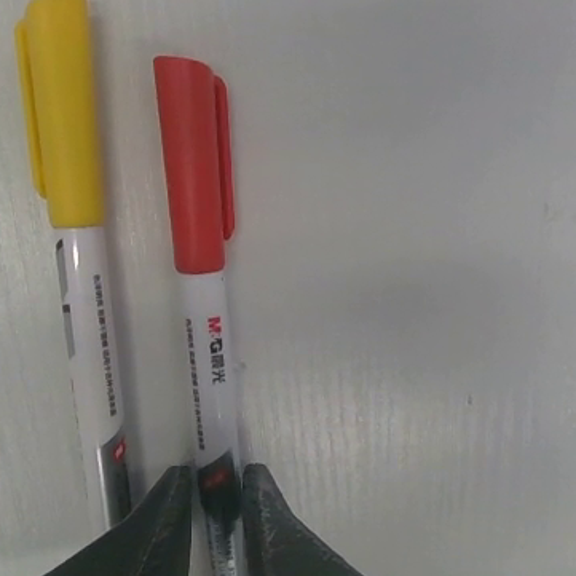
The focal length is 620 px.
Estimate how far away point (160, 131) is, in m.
0.13
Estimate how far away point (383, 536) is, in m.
0.17
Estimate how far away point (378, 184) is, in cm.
14.0
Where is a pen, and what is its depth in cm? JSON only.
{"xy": [55, 31], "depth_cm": 11.3}
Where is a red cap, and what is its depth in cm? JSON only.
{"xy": [192, 99], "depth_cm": 11.9}
